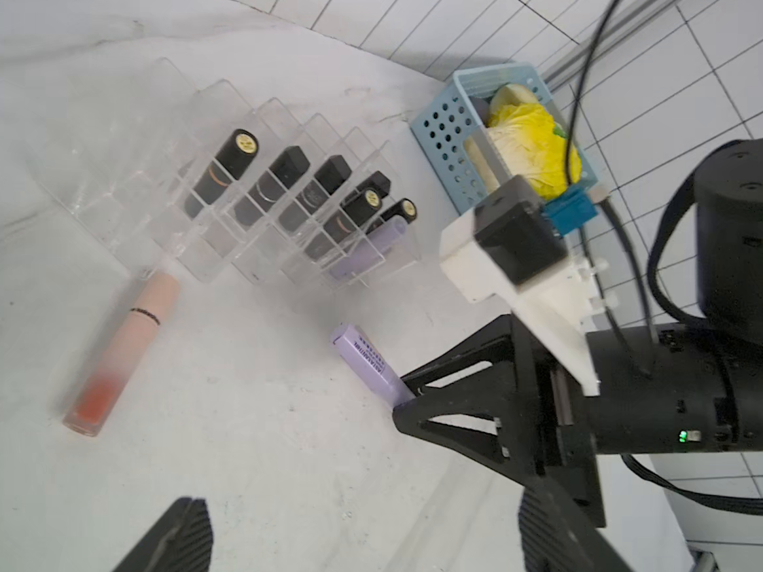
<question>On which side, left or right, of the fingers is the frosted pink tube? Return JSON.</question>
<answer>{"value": "left"}</answer>
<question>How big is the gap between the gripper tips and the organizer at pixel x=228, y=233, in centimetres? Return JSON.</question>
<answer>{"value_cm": 25.6}</answer>
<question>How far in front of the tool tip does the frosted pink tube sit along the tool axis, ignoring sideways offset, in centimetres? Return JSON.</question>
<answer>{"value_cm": 13.4}</answer>
